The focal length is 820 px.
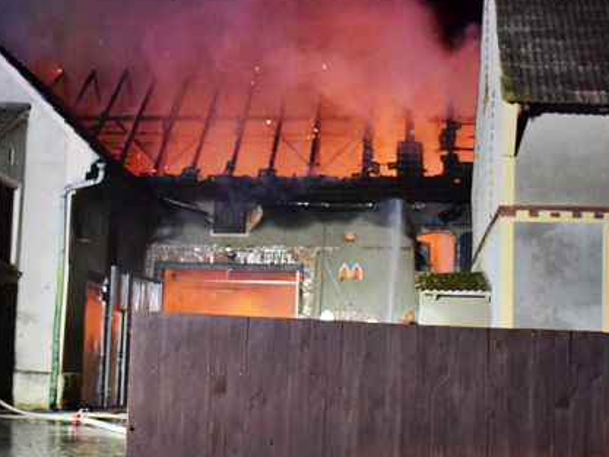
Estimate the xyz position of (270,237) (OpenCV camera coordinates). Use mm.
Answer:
(-852, 220, 20485)

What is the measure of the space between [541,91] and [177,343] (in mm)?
7635

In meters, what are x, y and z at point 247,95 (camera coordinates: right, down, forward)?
(-2.05, -4.74, 29.26)

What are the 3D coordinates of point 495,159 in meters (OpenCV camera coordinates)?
(2.81, -1.02, 12.59)

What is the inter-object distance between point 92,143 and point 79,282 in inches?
116

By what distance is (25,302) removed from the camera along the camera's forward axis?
642 inches

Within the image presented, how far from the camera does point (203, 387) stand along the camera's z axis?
5.27 metres

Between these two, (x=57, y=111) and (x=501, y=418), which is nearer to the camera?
(x=501, y=418)

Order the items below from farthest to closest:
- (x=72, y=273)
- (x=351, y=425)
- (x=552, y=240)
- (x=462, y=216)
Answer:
(x=462, y=216)
(x=72, y=273)
(x=552, y=240)
(x=351, y=425)

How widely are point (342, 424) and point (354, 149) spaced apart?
18881 millimetres

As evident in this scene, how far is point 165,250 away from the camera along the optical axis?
2094 centimetres

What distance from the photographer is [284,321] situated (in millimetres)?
5388

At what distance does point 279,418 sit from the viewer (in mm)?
5352

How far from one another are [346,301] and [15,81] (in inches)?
365

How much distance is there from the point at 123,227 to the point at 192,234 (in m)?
2.02

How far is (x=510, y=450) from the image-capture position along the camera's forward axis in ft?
18.5

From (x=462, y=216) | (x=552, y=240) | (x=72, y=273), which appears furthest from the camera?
(x=462, y=216)

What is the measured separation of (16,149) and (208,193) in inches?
204

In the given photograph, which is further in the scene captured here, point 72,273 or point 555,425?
point 72,273

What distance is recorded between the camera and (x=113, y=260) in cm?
1878

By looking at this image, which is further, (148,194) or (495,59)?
(148,194)

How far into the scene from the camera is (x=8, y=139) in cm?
1581

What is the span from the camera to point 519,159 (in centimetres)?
1146
